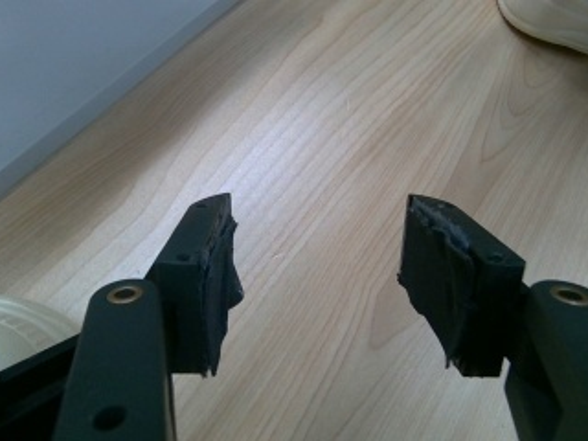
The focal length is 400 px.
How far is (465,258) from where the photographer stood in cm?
7.9

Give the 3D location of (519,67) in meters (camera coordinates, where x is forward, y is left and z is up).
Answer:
(0.269, -0.149, 0.102)

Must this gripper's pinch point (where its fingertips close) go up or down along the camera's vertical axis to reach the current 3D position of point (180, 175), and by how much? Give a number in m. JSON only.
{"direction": "up", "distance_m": 0.028}

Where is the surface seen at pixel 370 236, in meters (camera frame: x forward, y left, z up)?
(0.196, -0.037, -0.008)

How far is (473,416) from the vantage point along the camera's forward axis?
0.568 ft

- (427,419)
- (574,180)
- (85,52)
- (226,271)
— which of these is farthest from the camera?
(574,180)

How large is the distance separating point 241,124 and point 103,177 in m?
0.072

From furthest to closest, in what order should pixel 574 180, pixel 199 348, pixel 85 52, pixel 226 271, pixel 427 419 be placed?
pixel 574 180, pixel 85 52, pixel 427 419, pixel 226 271, pixel 199 348

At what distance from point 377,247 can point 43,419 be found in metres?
0.157

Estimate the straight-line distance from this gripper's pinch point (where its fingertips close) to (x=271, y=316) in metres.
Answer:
0.069

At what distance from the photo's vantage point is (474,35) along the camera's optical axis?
0.272m

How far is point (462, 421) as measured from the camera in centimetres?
17.1

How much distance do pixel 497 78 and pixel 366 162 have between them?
0.396ft

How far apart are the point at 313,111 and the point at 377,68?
0.055 meters

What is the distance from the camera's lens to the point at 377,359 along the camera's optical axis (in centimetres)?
17.4

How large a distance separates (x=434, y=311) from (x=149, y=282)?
6.3cm

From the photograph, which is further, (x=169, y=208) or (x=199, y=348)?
(x=169, y=208)

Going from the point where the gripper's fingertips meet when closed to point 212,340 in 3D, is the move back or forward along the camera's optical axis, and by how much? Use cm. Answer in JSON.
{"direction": "back", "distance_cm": 3.2}

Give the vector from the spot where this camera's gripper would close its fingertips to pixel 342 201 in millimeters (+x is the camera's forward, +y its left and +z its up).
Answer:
(88, -18, 16)

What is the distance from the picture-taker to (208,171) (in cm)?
19.1

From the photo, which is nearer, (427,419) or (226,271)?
(226,271)

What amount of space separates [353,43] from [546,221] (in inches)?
5.96

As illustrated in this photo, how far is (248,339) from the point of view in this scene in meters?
0.165

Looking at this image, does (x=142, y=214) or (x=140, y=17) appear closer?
(x=142, y=214)

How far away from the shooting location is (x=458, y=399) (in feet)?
0.572

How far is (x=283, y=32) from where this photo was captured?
0.237m

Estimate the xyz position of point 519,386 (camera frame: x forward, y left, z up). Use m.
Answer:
(0.074, -0.041, -0.030)
